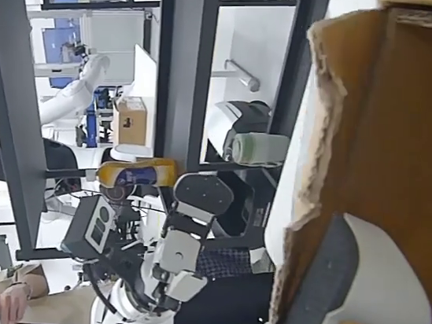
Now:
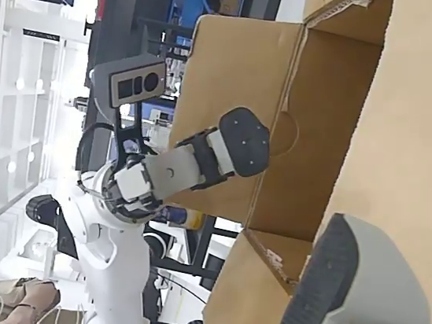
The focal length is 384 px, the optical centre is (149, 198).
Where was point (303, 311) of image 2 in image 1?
on the gripper
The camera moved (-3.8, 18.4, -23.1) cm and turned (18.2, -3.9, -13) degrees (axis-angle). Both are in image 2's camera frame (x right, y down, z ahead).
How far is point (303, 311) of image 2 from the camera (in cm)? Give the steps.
In image 1: it moves with the camera, so can't triangulate
Depth by eye ≈ 8.8 cm
